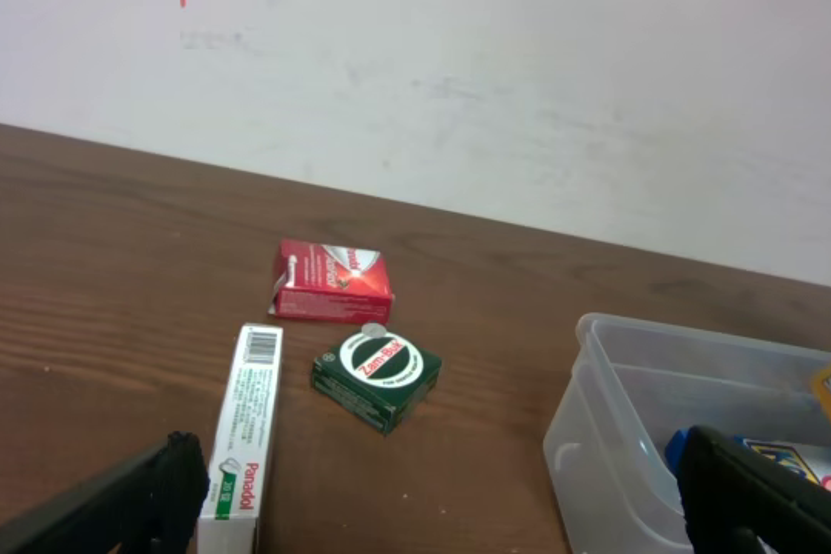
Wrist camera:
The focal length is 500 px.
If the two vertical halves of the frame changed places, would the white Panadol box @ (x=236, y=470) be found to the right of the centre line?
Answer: yes
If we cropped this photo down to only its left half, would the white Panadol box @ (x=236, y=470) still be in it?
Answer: yes
